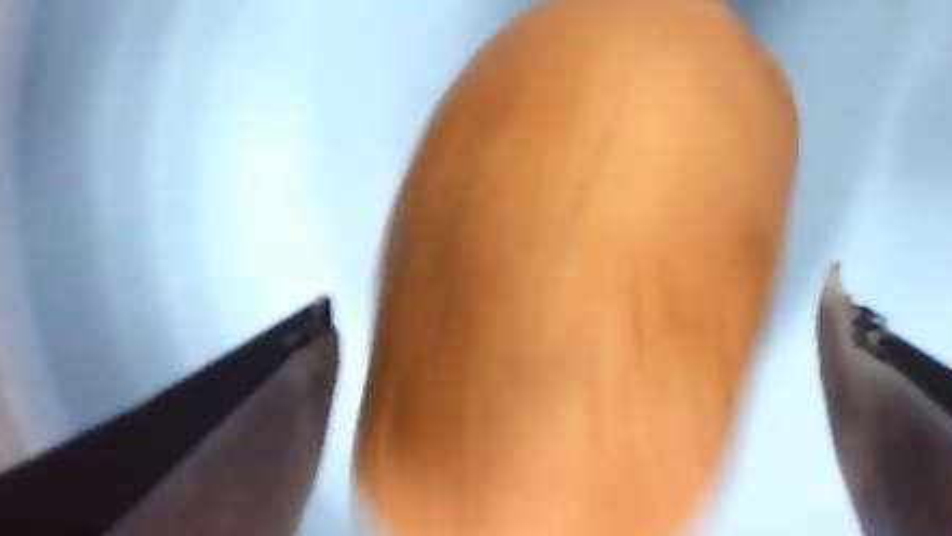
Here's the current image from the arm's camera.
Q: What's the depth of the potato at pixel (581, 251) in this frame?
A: 111 mm
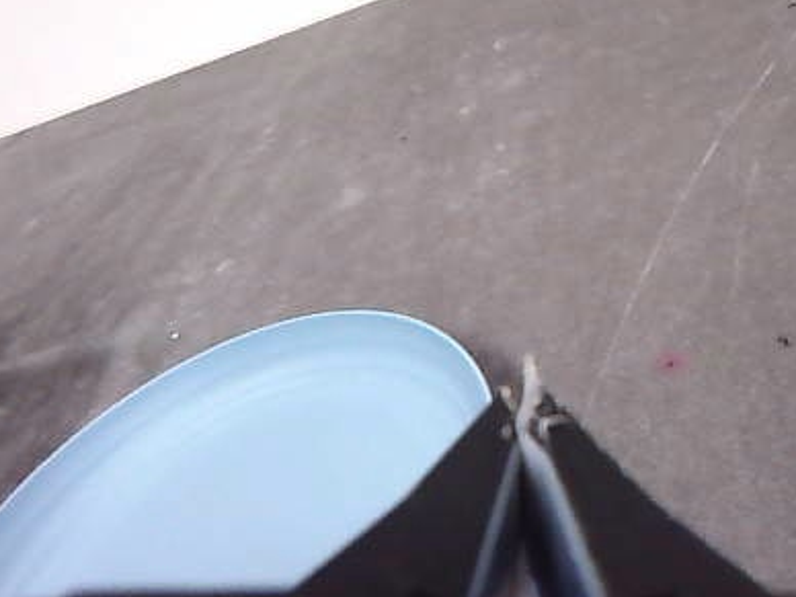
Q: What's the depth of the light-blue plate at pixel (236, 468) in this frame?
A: 332 mm
